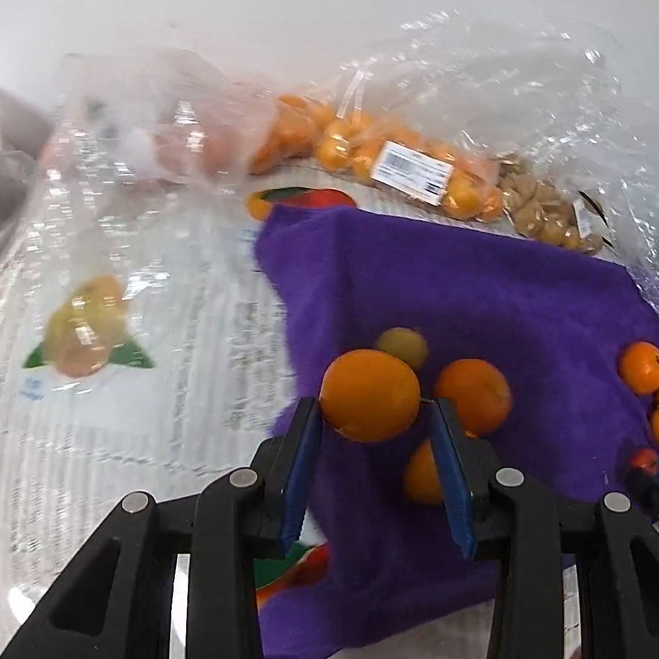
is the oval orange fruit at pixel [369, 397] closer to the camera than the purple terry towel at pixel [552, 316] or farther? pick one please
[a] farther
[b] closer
[b] closer
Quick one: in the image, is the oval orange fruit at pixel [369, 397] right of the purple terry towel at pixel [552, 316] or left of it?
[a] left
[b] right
[a] left
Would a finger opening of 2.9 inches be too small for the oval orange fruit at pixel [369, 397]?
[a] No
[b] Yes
[a] No
